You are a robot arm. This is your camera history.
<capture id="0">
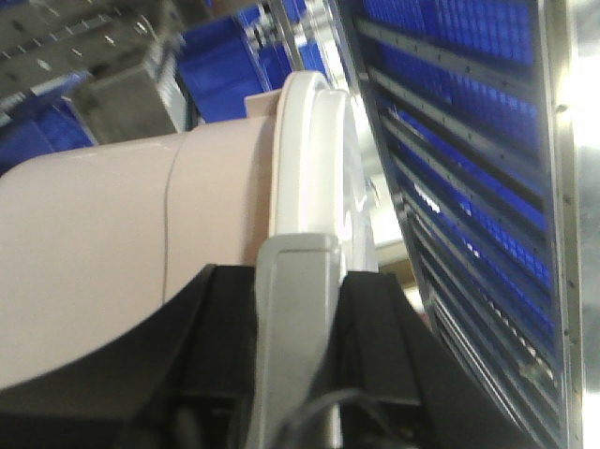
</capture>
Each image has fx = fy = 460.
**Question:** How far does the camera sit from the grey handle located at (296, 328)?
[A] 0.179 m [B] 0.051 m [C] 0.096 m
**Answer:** [C] 0.096 m

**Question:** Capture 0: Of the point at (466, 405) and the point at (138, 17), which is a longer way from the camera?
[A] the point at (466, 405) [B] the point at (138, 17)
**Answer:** [B] the point at (138, 17)

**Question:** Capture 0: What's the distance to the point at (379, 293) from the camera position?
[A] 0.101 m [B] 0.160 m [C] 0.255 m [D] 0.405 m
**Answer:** [A] 0.101 m

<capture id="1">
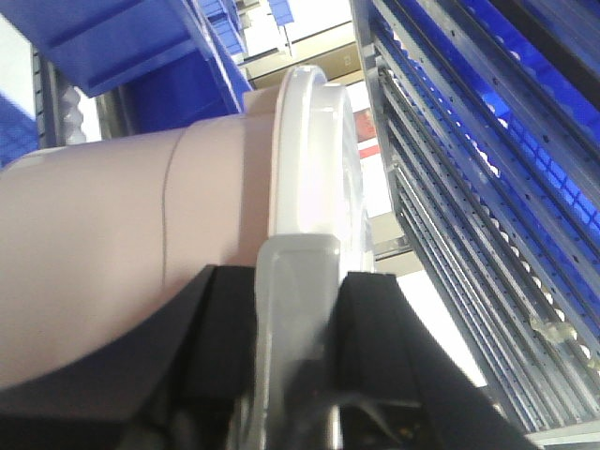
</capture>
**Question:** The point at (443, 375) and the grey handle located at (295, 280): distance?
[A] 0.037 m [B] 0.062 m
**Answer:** [A] 0.037 m

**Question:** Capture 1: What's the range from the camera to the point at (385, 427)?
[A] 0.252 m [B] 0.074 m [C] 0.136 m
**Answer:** [B] 0.074 m

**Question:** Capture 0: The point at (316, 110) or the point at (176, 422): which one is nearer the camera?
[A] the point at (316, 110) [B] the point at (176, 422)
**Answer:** [B] the point at (176, 422)

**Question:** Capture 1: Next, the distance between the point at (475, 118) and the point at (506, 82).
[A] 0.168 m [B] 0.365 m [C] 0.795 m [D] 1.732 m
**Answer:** [A] 0.168 m

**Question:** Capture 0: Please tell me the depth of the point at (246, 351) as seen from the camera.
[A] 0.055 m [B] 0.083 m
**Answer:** [B] 0.083 m

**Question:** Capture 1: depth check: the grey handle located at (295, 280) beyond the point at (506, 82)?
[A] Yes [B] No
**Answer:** [B] No

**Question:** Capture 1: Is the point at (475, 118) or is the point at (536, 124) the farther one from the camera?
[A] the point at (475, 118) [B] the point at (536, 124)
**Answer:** [A] the point at (475, 118)

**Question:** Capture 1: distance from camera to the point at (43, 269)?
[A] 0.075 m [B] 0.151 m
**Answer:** [B] 0.151 m

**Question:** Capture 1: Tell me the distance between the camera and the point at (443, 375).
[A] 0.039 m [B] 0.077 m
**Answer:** [B] 0.077 m

